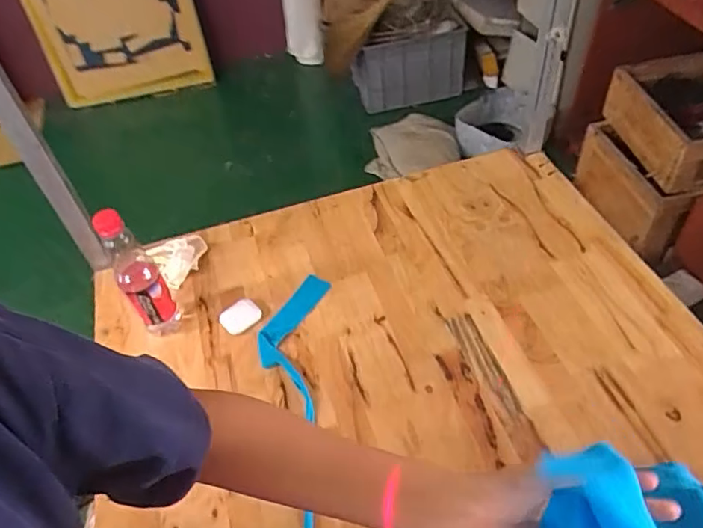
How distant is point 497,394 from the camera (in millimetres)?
704

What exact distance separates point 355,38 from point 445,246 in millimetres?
1837

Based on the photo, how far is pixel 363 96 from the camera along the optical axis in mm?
2605

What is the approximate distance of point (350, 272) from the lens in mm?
854

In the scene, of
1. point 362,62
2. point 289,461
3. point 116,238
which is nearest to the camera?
point 289,461

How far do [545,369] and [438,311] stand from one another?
15.8cm

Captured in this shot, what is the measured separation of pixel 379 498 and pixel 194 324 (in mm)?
496

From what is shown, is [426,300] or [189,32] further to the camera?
[189,32]

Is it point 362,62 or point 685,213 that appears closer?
point 685,213

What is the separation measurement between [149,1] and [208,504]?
2517 millimetres

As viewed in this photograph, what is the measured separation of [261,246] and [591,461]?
2.055ft

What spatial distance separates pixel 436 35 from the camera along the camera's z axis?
2.412m

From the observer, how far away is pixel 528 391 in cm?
71.4

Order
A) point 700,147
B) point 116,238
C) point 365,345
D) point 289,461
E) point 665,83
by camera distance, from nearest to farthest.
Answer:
point 289,461, point 116,238, point 365,345, point 700,147, point 665,83

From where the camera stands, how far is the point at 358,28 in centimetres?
248.9

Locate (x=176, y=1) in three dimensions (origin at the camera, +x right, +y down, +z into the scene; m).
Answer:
(-0.779, -1.167, 2.500)

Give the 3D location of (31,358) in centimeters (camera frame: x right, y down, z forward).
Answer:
(-16.3, 4.8, 28.5)

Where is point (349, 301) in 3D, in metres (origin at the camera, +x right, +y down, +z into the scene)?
(-0.003, 0.055, 0.818)

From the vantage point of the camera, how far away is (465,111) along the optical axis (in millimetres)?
2687

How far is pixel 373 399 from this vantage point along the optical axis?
0.729 meters

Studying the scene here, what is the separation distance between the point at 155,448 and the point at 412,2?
2.707m

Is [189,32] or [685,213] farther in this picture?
[189,32]

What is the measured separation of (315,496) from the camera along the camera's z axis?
1.395 feet
